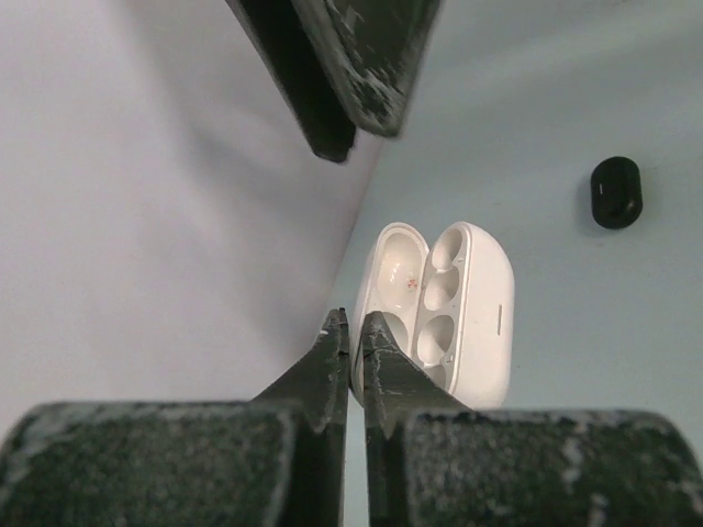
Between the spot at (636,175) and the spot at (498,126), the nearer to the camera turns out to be the spot at (636,175).
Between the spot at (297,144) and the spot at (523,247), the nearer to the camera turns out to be the spot at (523,247).
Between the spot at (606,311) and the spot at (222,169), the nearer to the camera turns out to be the spot at (606,311).
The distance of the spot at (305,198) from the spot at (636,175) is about 39.3 cm.
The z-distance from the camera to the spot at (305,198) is 64.0 cm.
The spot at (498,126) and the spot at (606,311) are 26.0 cm apart.
